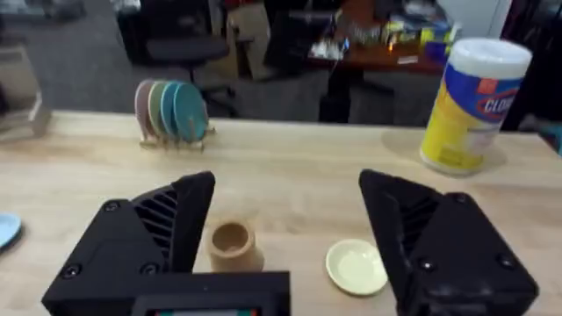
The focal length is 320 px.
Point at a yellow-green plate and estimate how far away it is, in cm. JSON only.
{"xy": [357, 265], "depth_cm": 41.7}
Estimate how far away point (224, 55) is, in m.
2.147
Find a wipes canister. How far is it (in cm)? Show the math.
Pixel: (473, 105)
Edge pixels: (442, 171), (497, 40)
Apparent span = √((497 - 442)² + (171 - 40)²) = 142 px
Actual span ≈ 22.9 cm
Distance = focal length · actual span / apparent span = 320 · 22.9 / 142 = 51.6 cm
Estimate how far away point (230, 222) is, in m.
0.408
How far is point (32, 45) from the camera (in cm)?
393.6
